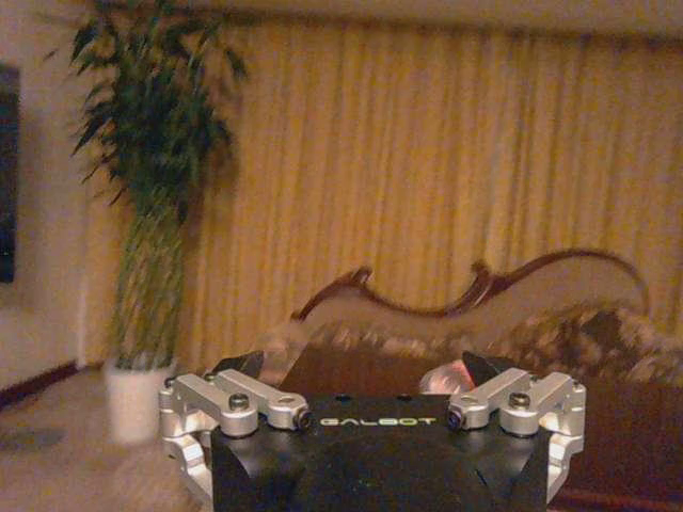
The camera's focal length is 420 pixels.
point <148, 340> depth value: 210.5 cm
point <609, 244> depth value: 250.1 cm
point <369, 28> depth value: 251.8 cm
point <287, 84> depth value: 255.9 cm
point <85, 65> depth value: 199.1 cm
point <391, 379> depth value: 75.3 cm
